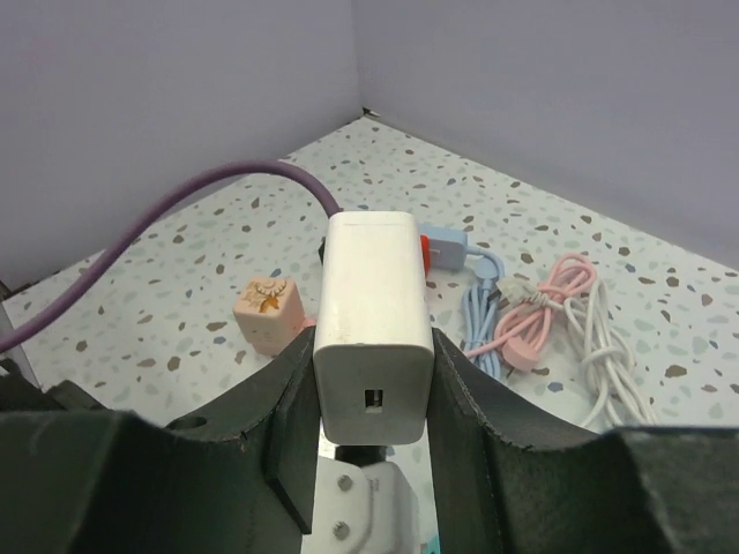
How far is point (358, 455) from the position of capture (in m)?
0.190

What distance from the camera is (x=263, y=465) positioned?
0.071 meters

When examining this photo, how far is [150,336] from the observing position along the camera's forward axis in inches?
22.40

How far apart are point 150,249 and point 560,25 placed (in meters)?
0.664

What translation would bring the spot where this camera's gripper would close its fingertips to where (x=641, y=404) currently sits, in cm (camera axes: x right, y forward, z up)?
(25.1, 27.8, -9.7)

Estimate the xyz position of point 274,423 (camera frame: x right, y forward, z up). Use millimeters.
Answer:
(-18, 79, -24)

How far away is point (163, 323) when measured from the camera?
582 millimetres

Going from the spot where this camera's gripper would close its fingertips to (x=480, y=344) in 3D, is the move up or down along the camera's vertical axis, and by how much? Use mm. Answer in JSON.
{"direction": "down", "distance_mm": 47}

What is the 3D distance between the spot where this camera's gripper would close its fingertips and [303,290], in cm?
46.5

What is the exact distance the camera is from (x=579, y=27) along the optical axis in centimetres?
57.4

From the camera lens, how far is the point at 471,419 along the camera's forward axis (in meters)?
0.076

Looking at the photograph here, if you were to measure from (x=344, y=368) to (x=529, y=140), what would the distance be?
70.5cm

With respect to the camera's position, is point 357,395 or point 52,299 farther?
point 52,299

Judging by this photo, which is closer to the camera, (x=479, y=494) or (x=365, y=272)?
(x=479, y=494)

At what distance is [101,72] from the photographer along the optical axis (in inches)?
24.91

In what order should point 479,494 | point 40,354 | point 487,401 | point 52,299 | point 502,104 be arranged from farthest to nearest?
point 502,104, point 52,299, point 40,354, point 487,401, point 479,494

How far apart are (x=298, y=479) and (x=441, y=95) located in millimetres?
821

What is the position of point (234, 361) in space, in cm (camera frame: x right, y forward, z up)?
(-16.8, 53.0, -9.1)

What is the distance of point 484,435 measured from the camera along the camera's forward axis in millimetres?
65

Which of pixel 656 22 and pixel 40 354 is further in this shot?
pixel 40 354

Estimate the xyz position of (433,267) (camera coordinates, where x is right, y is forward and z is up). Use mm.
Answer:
(72, 599, 22)

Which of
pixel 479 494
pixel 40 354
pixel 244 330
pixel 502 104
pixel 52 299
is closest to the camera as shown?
pixel 479 494

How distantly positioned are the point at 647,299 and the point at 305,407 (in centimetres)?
55.6

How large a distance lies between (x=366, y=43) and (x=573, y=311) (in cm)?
67.9

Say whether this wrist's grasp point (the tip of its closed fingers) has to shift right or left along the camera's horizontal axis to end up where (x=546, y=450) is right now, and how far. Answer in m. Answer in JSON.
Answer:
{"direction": "right", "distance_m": 0.018}

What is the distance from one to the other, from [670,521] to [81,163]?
0.813 metres

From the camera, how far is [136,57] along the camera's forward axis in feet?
2.149
